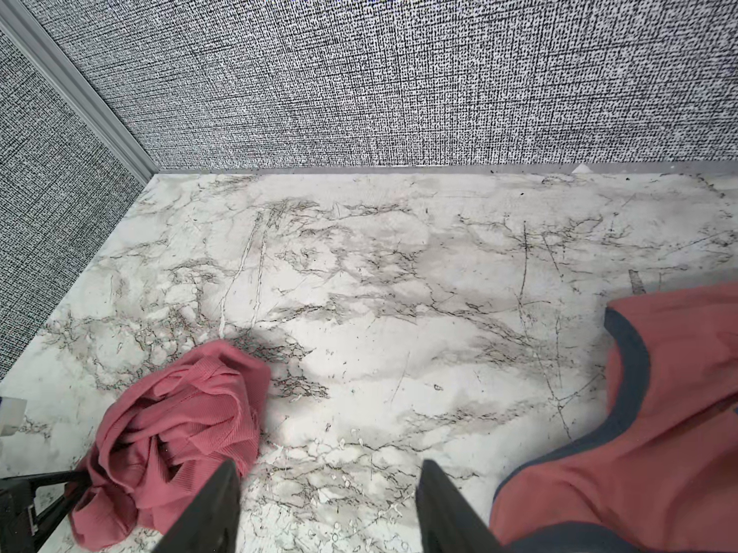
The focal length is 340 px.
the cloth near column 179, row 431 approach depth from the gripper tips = 0.177 metres
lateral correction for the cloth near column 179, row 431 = Left
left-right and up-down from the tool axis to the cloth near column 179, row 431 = 0.145 metres to the left, 0.179 metres down
